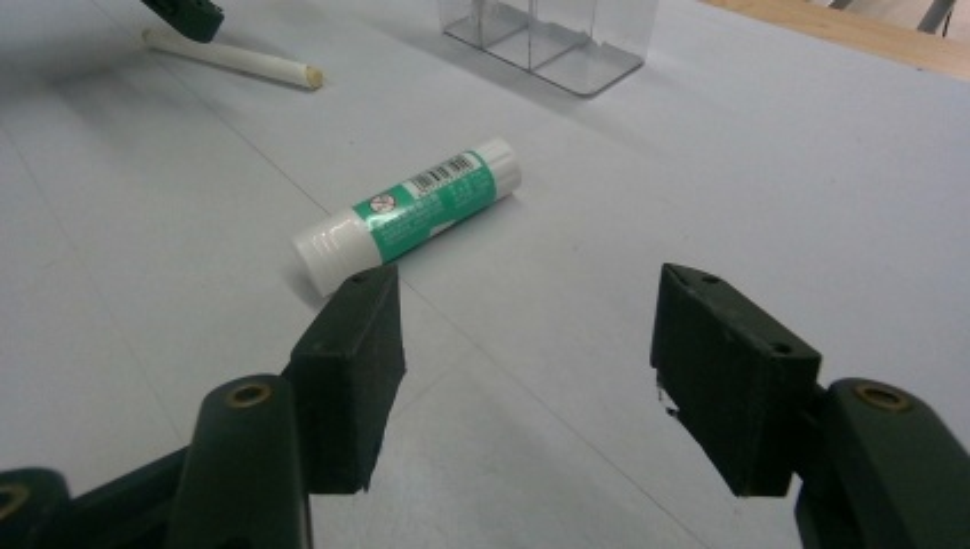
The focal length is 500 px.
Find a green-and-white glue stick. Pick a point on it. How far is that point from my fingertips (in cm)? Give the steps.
Where the fingertips would meet: pixel (522, 311), depth ≈ 11.2 cm
Green-and-white glue stick: pixel (412, 207), depth ≈ 19.1 cm
Forward = object depth − fingertip depth = 19.1 − 11.2 = 7.9 cm
Right of the fingertips ≈ -3.6 cm
Down from the fingertips ≈ -3.4 cm
Straight-line distance = √(forward² + right² + down²) = √(7.9² + (-3.6)² + (-3.4)²) = 9.3 cm
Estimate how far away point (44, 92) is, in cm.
30.5
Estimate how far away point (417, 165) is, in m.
0.242
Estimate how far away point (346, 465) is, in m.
0.073
